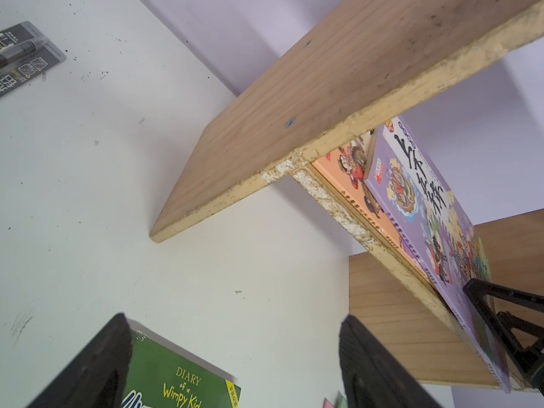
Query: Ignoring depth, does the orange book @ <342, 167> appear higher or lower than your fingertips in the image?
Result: Higher.
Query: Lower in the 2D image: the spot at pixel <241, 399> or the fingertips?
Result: The spot at pixel <241, 399>.
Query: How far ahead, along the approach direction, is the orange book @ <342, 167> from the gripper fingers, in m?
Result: 0.125 m.
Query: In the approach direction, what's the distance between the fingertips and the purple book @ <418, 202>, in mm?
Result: 175 mm.
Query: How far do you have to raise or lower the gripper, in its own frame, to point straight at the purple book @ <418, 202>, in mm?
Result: 73 mm down.
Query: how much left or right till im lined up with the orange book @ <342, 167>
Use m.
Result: 0.079 m right.
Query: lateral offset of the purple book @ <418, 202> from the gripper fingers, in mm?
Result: 183 mm right.
